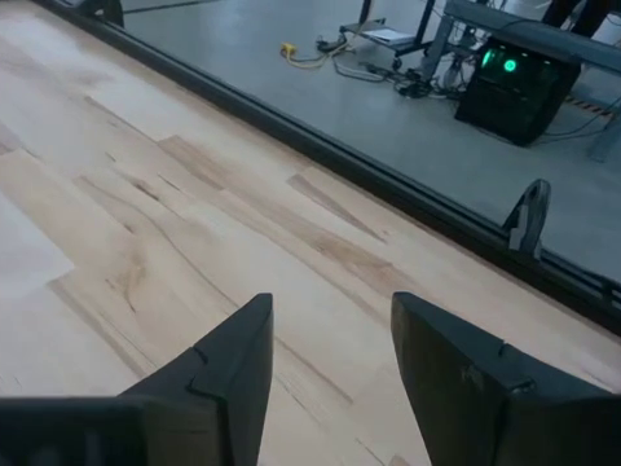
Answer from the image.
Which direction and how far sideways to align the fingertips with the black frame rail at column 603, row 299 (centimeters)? 21 right
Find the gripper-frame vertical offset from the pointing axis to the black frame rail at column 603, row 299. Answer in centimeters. 9 down
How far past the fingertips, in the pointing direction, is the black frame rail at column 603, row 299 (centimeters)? 17
